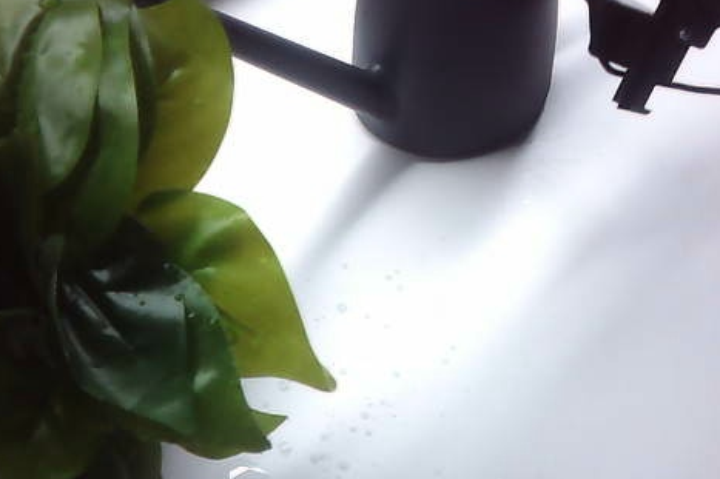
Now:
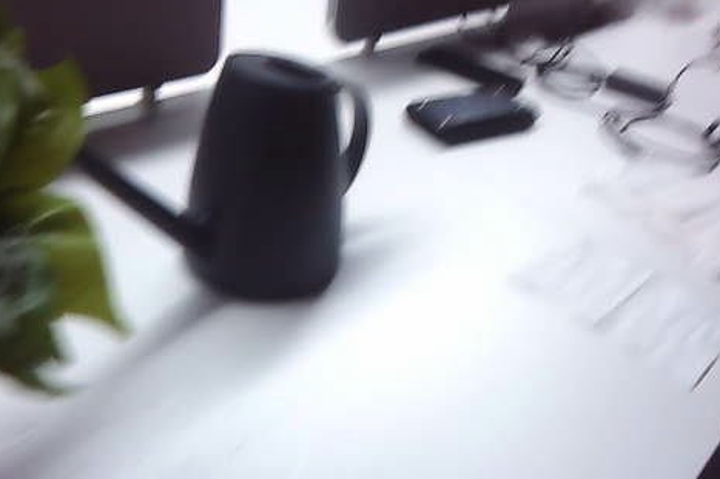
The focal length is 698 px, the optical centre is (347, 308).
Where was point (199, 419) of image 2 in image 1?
[398, 323]
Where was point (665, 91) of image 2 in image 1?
out of view
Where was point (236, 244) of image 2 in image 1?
[420, 93]
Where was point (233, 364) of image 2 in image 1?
[428, 248]
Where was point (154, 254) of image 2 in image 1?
[323, 105]
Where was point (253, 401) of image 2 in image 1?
[456, 296]
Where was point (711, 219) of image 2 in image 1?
out of view
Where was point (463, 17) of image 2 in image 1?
out of view
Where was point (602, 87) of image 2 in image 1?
out of view
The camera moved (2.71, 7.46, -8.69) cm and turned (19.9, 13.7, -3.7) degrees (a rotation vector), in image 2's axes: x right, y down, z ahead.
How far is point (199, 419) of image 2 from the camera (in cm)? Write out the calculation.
Match in image 1: (398, 323)
Lens distortion: small
Corrected for the turn = (398, 323) rotated by (-19.9, -13.7, 3.7) degrees = (216, 579)
Parallax in y = 579 - 419 = 160 px
Pixels from centre = 579 - 308 = 271 px
Depth = (focal length * move down - pixels from centre * move ahead) / parallax = (698 * 7.46 - 271 * (-8.69)) / 160 = (5207.08 - (-2354.99)) / 160 = 7562.07 / 160 = 47.3 cm
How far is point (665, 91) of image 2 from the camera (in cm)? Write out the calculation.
Match in image 1: out of view, so can't triangulate
Depth ≈ 113.0 cm
